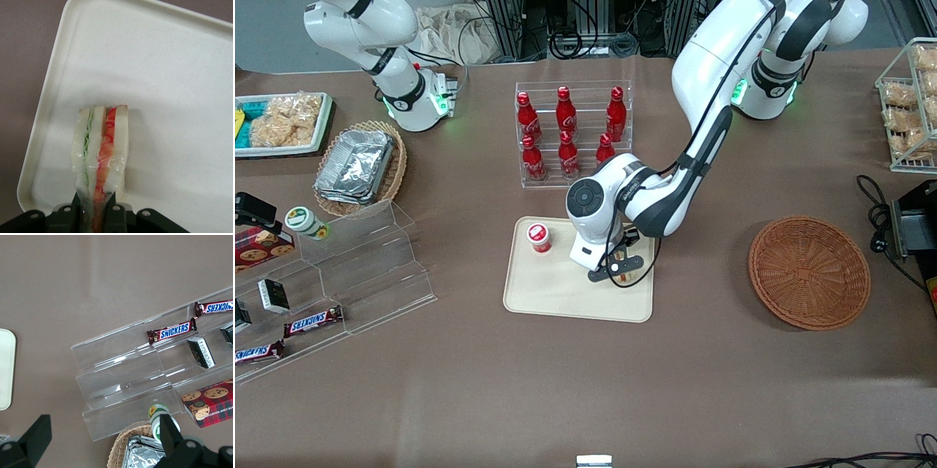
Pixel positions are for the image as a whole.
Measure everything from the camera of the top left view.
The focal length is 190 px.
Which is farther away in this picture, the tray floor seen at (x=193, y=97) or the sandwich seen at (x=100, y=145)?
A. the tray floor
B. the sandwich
A
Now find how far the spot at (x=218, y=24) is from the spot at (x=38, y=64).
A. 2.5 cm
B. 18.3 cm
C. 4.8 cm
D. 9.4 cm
B
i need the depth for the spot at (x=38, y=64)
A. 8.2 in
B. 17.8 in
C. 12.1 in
A
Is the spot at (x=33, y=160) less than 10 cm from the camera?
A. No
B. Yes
A
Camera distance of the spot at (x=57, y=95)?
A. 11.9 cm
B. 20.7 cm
B
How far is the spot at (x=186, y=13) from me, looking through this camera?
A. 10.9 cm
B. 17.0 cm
B
